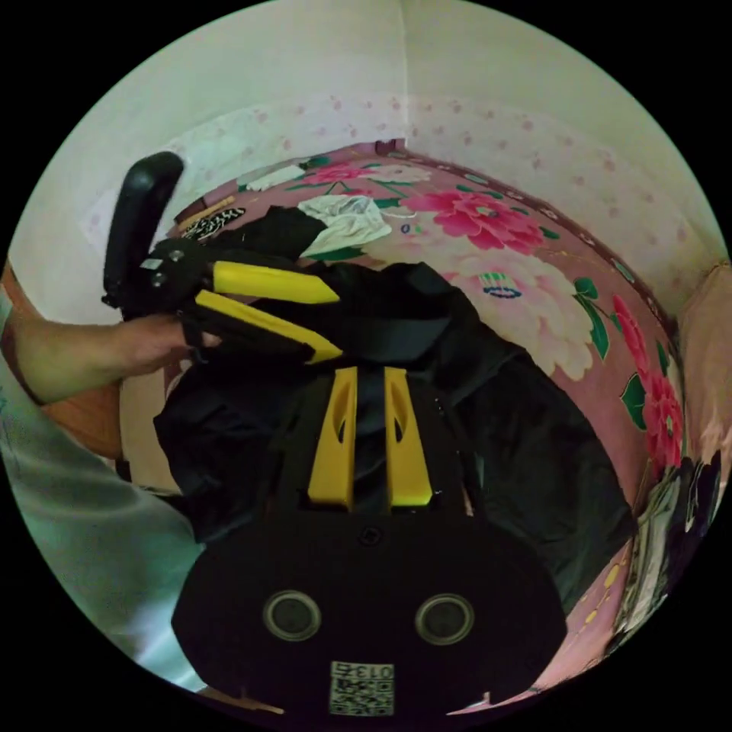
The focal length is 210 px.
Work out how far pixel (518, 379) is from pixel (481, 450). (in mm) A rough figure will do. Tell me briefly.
Estimated: 128 millimetres.
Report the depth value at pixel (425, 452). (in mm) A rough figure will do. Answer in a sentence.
I'd say 72 millimetres.
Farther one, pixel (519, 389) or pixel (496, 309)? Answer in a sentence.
That would be pixel (496, 309).
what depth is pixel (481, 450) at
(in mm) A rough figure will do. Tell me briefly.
Maybe 238 millimetres.
